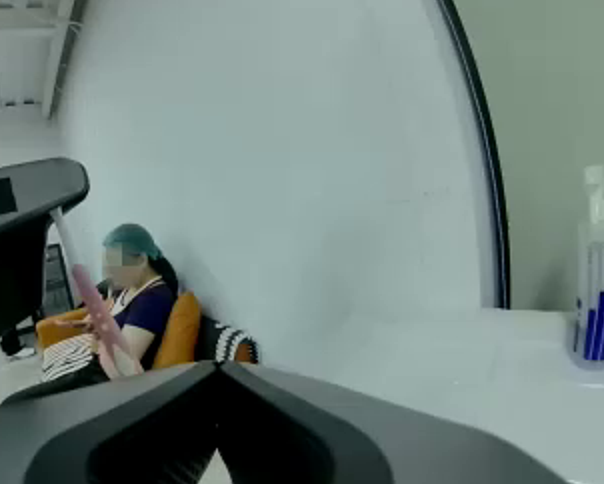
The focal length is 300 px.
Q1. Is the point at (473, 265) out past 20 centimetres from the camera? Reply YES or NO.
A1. YES

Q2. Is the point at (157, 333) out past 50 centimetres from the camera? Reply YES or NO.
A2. YES

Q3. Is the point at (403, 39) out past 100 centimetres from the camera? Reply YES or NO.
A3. NO

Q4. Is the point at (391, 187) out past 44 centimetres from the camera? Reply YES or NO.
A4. YES

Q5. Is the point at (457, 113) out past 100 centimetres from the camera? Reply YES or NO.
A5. NO

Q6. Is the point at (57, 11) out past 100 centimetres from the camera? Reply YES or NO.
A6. YES

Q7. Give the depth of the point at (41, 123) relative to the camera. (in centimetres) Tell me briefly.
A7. The depth is 272.0 centimetres.

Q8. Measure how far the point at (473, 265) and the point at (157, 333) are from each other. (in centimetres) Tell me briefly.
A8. ~97.4 centimetres

